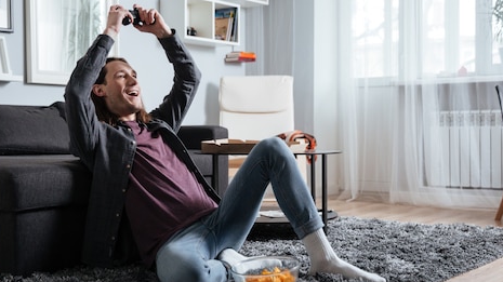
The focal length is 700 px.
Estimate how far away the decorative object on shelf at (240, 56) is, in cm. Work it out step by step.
Opposite edges: (225, 56), (256, 56)
Physical size ≈ 23.5 cm
Size in pixels = 256 − 225 = 31 px
Distance = focal length × physical size ÷ size in pixels = 700 × 23.5 ÷ 31 = 530.6 cm
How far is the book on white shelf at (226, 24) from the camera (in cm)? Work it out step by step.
Opposite edges: (226, 7), (226, 41)
Physical size ≈ 24.9 cm
Size in pixels = 41 − 7 = 34 px
Distance = focal length × physical size ÷ size in pixels = 700 × 24.9 ÷ 34 = 512.6 cm
